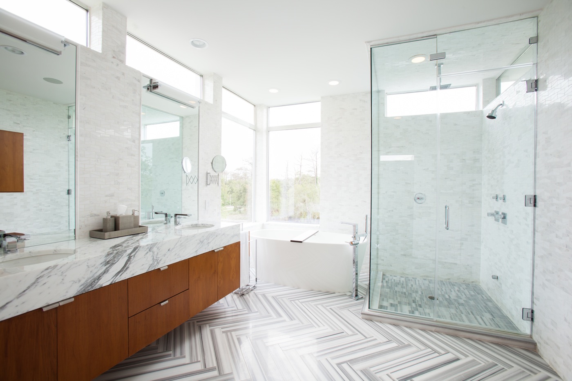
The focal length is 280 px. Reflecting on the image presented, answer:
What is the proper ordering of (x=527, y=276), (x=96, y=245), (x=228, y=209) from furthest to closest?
(x=228, y=209)
(x=527, y=276)
(x=96, y=245)

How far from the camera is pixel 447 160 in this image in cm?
258

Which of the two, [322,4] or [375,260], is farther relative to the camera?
[375,260]

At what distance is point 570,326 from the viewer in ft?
6.09

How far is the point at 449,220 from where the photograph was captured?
8.50ft

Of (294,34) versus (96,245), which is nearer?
(96,245)

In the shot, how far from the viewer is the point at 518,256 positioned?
240 centimetres

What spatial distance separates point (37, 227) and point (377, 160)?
292cm

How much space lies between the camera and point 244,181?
5.12m

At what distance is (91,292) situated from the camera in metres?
1.60

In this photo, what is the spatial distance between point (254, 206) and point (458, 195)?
3.63 metres

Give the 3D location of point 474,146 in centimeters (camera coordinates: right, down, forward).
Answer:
(171, -40, 249)

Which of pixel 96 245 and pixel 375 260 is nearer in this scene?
pixel 96 245

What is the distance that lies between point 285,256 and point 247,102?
3.05 meters

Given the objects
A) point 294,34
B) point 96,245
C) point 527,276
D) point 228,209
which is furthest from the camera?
point 228,209

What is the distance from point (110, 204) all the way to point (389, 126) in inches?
109

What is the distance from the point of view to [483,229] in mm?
2500

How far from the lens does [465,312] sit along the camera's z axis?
251 centimetres

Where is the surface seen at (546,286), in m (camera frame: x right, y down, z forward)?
(2.02, 0.75, 2.14)

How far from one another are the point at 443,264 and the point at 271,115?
159 inches

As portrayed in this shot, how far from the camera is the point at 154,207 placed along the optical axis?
2.89m

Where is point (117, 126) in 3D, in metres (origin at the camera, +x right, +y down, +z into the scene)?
(-1.52, -0.57, 2.48)

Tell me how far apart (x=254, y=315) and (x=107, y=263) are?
1.64 m
